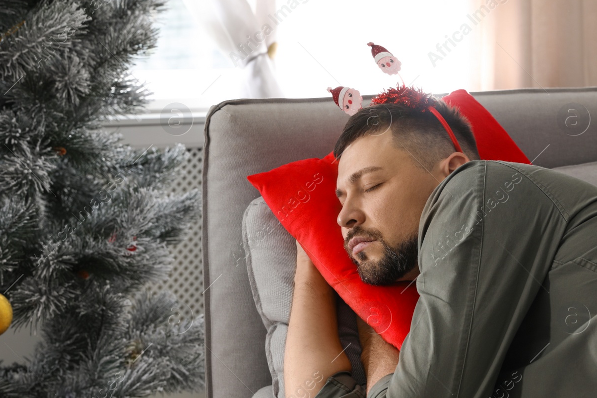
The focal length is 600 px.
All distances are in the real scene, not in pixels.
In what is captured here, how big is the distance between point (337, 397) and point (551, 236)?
1.21ft

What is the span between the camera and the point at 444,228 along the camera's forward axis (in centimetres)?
76

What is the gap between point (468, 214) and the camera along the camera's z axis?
0.75m

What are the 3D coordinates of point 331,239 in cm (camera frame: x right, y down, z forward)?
(6, 7, 101)

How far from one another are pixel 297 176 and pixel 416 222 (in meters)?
0.25

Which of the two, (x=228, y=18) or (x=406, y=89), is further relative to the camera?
(x=228, y=18)

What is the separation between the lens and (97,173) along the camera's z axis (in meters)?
1.32

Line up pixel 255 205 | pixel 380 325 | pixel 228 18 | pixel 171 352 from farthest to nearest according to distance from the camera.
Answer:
1. pixel 228 18
2. pixel 171 352
3. pixel 255 205
4. pixel 380 325

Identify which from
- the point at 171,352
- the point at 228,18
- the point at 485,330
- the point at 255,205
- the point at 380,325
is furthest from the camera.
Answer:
the point at 228,18

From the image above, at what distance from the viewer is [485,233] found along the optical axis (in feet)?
2.41

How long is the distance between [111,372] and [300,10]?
139 centimetres

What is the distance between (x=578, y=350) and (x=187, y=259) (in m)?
1.57

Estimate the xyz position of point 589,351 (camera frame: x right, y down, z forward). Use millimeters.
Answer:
(339, 178, 709)

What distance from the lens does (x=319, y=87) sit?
85.0 inches

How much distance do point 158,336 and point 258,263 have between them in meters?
0.42

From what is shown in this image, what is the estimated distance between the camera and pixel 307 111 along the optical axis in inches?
49.6

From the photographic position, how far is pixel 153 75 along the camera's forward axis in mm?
2165

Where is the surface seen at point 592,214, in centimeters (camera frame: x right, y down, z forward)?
(37, 2, 77)

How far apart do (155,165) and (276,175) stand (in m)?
0.43

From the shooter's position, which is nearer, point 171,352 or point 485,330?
point 485,330

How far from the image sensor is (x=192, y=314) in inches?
82.0

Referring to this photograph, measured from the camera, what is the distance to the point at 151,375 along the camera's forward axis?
1288 millimetres
